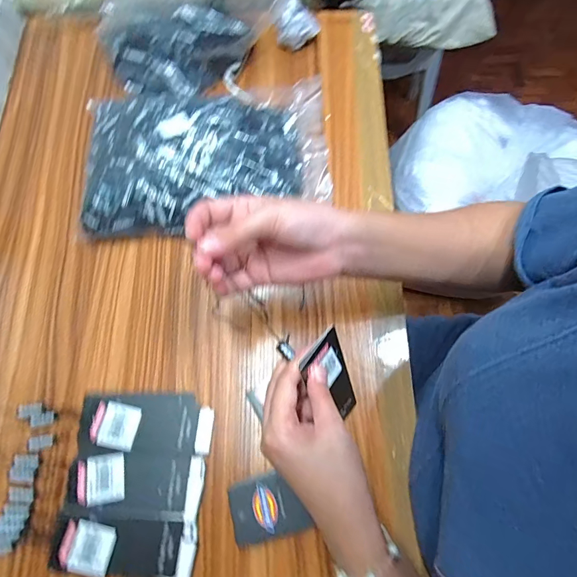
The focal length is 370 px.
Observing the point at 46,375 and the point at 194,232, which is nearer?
the point at 194,232

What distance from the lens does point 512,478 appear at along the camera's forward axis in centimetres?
21.3

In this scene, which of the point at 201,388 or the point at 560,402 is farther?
the point at 201,388

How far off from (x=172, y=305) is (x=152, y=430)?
0.425 feet

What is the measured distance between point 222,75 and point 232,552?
1.783 ft

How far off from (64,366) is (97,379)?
0.04m

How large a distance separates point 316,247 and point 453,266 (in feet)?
0.42

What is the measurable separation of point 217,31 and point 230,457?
0.47 metres

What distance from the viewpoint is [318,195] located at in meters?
0.43

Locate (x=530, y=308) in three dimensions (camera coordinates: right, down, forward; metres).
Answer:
(0.151, 0.013, 0.234)

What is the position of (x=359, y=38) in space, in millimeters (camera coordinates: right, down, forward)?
(98, -348, 529)

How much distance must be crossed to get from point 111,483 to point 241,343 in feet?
0.58

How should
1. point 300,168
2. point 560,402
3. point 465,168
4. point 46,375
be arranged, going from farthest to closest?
1. point 465,168
2. point 300,168
3. point 46,375
4. point 560,402

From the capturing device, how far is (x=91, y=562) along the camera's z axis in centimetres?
31.7

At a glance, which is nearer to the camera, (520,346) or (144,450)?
(520,346)

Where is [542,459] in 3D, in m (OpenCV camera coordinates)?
(0.138, 0.093, 0.202)

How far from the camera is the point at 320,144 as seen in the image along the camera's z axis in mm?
448

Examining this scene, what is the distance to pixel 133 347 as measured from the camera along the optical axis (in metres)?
0.40

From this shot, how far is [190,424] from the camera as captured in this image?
363 millimetres

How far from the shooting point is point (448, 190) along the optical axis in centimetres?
94.3

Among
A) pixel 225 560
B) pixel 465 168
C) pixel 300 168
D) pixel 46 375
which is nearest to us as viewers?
pixel 225 560

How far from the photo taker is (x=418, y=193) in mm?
949

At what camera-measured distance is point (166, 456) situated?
35.2 cm
